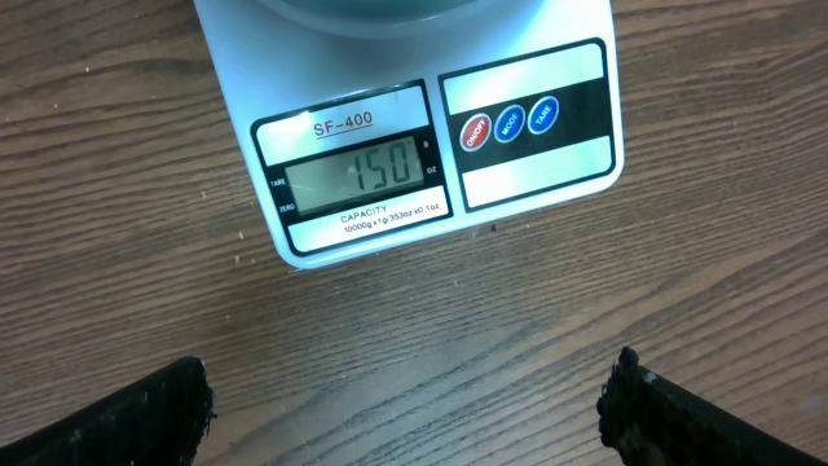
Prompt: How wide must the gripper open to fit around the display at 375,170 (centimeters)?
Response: 1.9 centimeters

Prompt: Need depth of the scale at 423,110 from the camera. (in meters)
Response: 0.162 meters

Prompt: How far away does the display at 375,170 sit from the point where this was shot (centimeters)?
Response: 16.7 centimeters

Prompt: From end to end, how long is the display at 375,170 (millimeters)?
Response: 51 millimeters

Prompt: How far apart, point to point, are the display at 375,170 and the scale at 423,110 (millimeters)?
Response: 30 millimeters

